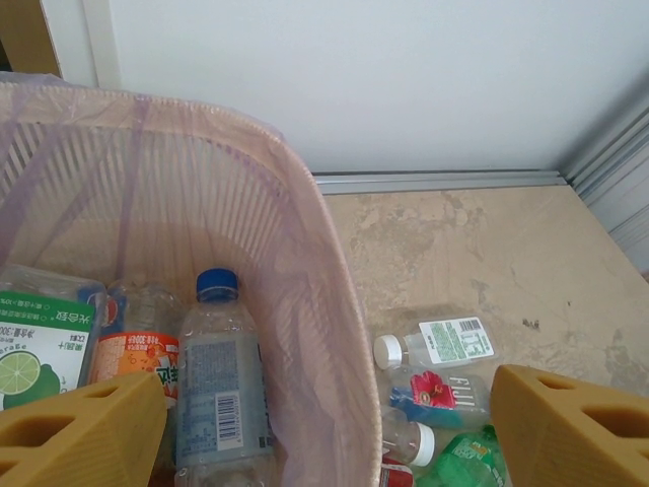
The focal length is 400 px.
Q1. What's the 3D distance the spot at <433, 57> to the spot at <209, 261>? Answer in a sentence.
A1. That's roughly 18.7 inches.

Q2. Kindly provide the distance between the spot at <582, 209> and the spot at <401, 105>. Answer in a sentence.
A2. They're about 18.2 inches apart.

Q3. What's the z-distance of the spot at <256, 236> from the camera? Tell me briefly.
A3. Depth: 10.6 inches.

Q4. Depth check: is the spot at <401, 105> in front of the spot at <209, 261> from the camera's point of view? True or false?
A4. false

Q5. Is the spot at <266, 387> set back farther from the camera than the spot at <433, 57>? True or false?
A5. false

Q6. Need the closer of the spot at <445, 100> and the spot at <582, 209> to the camera. Answer in a sentence.
A6. The nearer one is the spot at <445, 100>.

Q7. how far is it the spot at <256, 236> to the spot at <445, 100>
Tell me briefly.
A7. Roughly 21.0 inches in a straight line.

